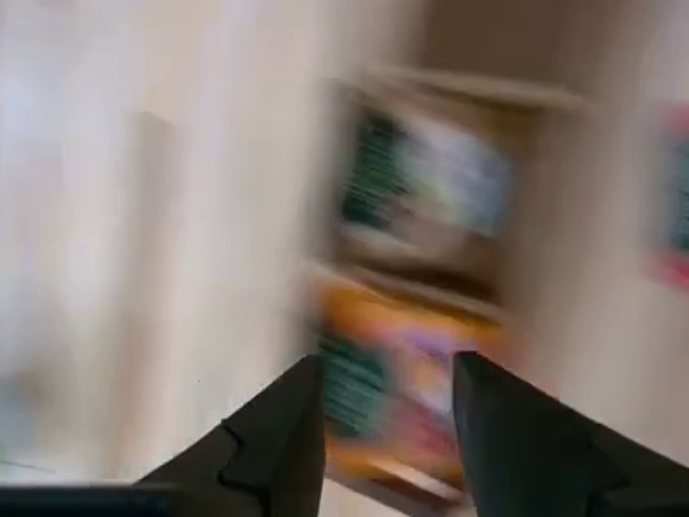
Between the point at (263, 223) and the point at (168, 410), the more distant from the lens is the point at (168, 410).
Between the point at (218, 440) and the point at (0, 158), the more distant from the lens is the point at (0, 158).
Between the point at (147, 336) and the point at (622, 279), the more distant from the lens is the point at (147, 336).
